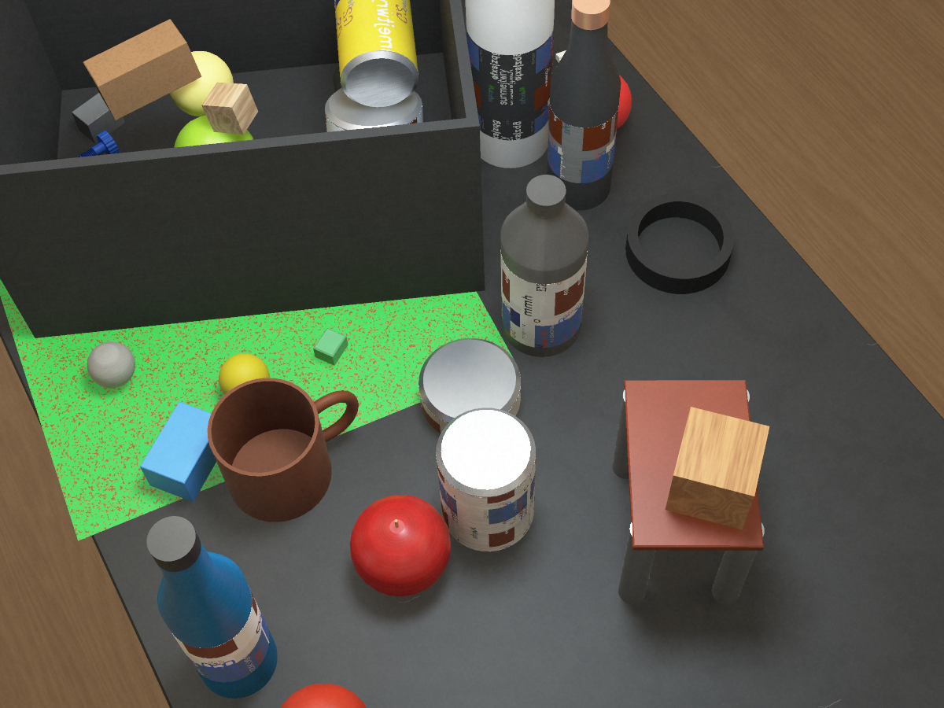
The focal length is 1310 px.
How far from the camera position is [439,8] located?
1269 mm

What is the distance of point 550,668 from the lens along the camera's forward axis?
3.251ft

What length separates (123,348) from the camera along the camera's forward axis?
3.644 feet

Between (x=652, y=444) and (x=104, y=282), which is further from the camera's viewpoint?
(x=104, y=282)

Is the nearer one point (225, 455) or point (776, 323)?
point (225, 455)

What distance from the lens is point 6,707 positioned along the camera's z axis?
1938 mm

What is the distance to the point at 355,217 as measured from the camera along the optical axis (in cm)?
106.2

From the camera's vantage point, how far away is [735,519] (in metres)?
0.906

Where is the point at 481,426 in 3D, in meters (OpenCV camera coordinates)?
(0.007, 0.054, 0.976)

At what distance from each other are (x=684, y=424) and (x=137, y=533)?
0.447 m

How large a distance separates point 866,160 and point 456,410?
1.606 m

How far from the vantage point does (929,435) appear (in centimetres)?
108.5

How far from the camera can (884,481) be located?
41.91 inches

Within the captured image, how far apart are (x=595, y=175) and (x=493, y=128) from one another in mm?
105

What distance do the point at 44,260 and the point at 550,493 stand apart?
0.453 metres

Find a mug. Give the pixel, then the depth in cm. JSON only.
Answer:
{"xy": [271, 442], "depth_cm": 109.3}

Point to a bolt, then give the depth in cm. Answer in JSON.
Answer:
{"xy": [102, 145], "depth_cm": 124.7}

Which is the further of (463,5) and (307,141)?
(463,5)

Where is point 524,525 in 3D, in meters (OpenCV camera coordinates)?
(0.041, 0.135, 1.027)
